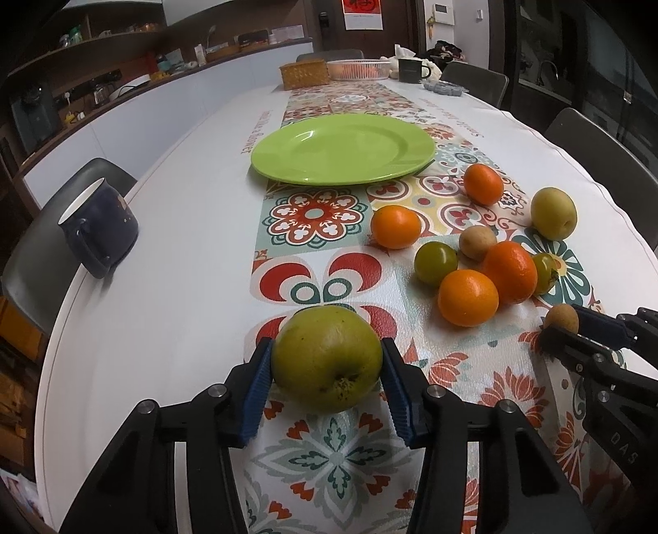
**Question:** What's the 3D distance the large green pear-like fruit at pixel x=325, y=364 to the wicker box at pixel x=303, y=74?
Options: 90.4 centimetres | 45.6 centimetres | 23.0 centimetres | 11.6 centimetres
**Answer:** 90.4 centimetres

**Question:** Can you tell how far the white basket at pixel x=358, y=70 is from the camera?
Options: 65.7 centimetres | 15.4 centimetres | 31.8 centimetres
**Answer:** 65.7 centimetres

**Question:** does the large green pear-like fruit at pixel x=325, y=364 sit further than 4 centimetres away from the lens
Options: No | Yes
**Answer:** Yes

**Question:** Please identify which of the dark mug at pixel x=411, y=70 and the green plate at pixel x=341, y=148 is nearest the camera.
Options: the dark mug | the green plate
**Answer:** the green plate

**Question:** Of pixel x=193, y=299 and the wicker box at pixel x=303, y=74, which one is farther from the camera?
Options: the wicker box at pixel x=303, y=74 | pixel x=193, y=299
**Answer:** the wicker box at pixel x=303, y=74

